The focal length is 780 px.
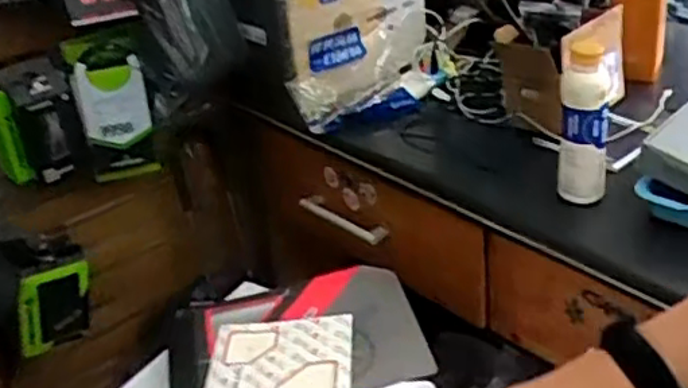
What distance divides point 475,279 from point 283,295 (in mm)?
276

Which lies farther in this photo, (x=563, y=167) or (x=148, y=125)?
(x=148, y=125)

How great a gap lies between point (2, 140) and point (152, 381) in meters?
0.455

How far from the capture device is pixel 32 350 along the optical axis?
135.4 cm

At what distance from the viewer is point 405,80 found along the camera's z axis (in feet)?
4.388

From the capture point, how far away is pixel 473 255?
1096 mm

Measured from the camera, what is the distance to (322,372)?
0.973 m

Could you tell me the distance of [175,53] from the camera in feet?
4.157

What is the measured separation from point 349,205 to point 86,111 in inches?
17.10

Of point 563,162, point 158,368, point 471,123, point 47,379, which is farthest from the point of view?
point 47,379

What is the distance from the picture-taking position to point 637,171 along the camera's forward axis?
1005 mm

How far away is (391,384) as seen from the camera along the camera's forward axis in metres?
0.946

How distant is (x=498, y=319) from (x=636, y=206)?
11.09 inches

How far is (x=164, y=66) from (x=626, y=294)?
0.795 metres

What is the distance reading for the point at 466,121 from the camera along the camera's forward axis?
1250 mm

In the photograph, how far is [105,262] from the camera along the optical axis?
4.934 ft

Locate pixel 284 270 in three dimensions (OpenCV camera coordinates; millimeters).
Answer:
(-121, 162, 1732)

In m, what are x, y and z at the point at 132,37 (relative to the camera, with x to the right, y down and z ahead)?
(-0.317, -0.242, 1.233)

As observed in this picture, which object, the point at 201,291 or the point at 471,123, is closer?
the point at 471,123

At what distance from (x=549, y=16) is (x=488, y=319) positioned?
1.547 ft

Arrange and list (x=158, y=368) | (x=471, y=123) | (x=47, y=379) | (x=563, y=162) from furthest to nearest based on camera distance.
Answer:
1. (x=47, y=379)
2. (x=471, y=123)
3. (x=158, y=368)
4. (x=563, y=162)

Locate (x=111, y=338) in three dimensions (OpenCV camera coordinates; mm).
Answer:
(-419, 262, 1533)
